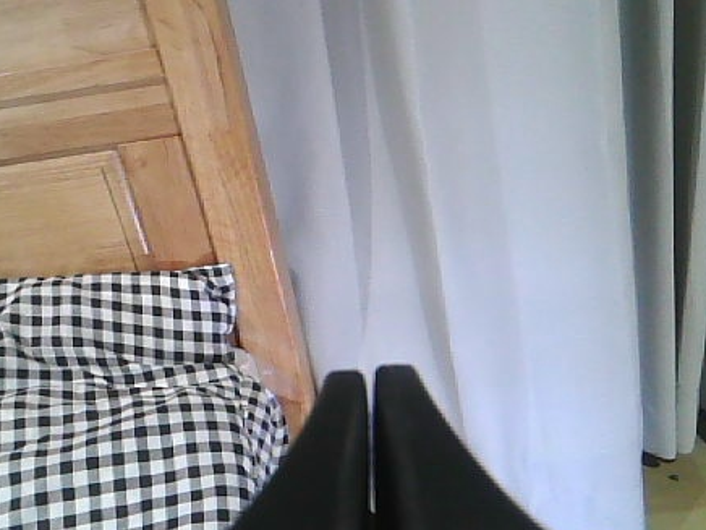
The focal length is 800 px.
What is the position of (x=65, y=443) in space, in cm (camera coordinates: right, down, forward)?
(-25.0, 15.4, 71.6)

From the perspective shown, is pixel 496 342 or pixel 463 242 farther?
pixel 496 342

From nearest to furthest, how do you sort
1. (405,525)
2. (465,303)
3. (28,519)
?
(405,525) < (28,519) < (465,303)

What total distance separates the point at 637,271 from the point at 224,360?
0.58 meters

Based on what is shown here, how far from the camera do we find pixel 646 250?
1078mm

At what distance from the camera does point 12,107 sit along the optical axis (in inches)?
30.35

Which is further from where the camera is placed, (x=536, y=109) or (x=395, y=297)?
(x=395, y=297)

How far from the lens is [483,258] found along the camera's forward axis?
940mm

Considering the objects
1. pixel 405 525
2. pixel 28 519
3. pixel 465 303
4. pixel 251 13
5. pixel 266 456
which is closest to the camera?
pixel 405 525

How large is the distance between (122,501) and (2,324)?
0.823 ft

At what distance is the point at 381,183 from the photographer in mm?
927

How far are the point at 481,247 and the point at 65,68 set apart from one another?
19.10 inches

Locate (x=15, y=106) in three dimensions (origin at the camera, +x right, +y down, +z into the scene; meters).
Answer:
(-0.322, -0.152, 0.770)

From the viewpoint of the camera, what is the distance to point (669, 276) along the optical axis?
1101 mm

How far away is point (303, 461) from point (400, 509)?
0.01 metres

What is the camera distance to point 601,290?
0.97m

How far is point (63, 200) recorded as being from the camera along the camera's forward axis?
32.40 inches

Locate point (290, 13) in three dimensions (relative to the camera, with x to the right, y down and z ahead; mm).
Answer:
(-68, -275, 868)

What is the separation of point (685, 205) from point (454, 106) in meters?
0.40

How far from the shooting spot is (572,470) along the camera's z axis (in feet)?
3.53

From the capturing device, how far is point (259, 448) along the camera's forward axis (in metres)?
0.80

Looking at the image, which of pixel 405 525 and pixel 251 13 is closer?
pixel 405 525

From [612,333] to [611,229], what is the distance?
13.8cm
